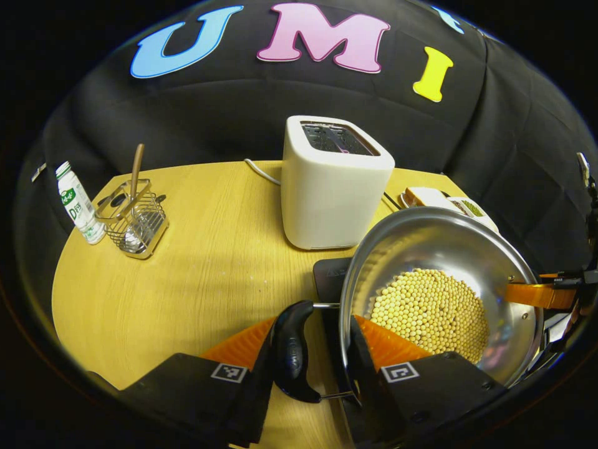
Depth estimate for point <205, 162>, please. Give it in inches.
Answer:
About 22.3 in from the camera.
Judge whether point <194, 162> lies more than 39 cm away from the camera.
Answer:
yes
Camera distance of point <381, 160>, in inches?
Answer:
7.9 in from the camera.
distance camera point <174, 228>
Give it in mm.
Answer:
I'd say 316 mm.
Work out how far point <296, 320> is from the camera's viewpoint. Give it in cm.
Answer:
The camera is 11.6 cm from point <296, 320>.
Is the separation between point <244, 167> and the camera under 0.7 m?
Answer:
yes
